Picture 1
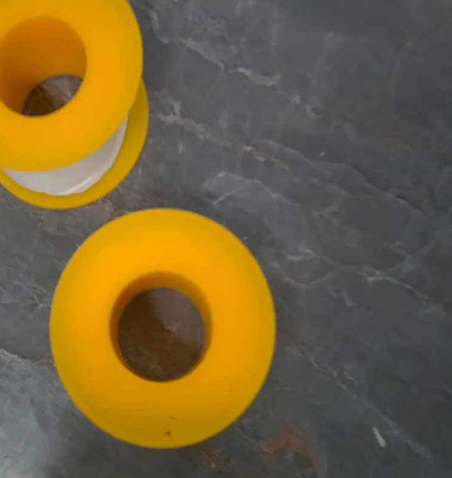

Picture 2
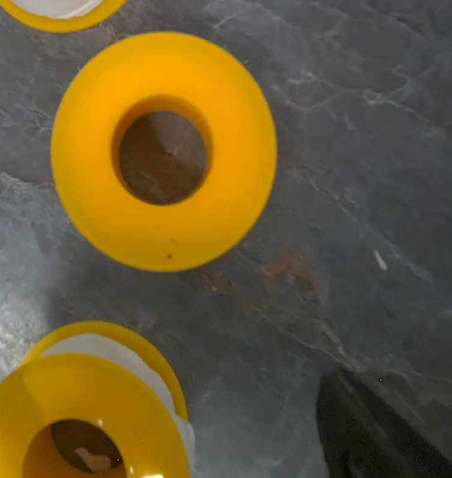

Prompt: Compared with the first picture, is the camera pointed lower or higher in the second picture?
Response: lower

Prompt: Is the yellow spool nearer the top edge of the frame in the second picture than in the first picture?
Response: yes

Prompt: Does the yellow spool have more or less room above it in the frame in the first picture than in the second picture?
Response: more

